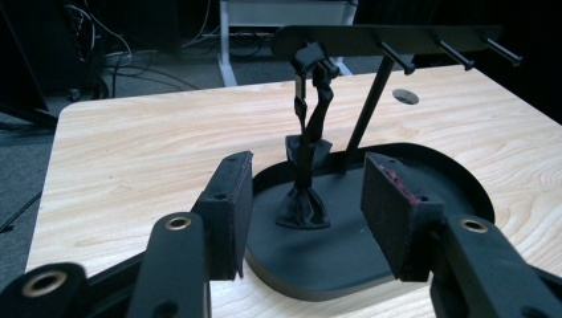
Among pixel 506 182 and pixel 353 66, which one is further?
pixel 353 66

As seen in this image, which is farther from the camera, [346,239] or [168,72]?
[168,72]

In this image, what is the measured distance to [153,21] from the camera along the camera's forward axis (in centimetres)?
140.2

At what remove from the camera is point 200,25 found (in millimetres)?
1807

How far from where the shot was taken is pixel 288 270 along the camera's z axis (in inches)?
11.04

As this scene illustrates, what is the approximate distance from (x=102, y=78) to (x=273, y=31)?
112.7 centimetres

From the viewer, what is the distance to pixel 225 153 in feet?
1.240

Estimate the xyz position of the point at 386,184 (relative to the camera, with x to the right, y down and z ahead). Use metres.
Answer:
(0.031, 0.008, 0.085)

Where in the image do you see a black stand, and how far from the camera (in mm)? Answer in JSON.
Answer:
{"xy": [370, 100], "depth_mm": 286}

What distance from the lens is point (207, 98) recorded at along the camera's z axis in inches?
17.82

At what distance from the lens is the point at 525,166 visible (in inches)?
16.96

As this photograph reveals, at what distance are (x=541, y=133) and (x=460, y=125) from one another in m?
0.150

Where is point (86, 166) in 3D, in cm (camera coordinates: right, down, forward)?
(-22.9, 0.8, 33.7)

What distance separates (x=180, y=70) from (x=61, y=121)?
1.352 meters

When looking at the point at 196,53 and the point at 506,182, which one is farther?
the point at 196,53

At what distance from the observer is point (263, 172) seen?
1.059ft

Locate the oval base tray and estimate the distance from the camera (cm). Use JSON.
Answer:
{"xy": [345, 259], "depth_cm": 29.5}

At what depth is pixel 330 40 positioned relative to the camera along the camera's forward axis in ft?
0.677

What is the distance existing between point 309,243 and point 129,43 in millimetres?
1792

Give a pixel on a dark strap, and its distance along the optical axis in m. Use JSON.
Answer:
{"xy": [312, 133], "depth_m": 0.233}
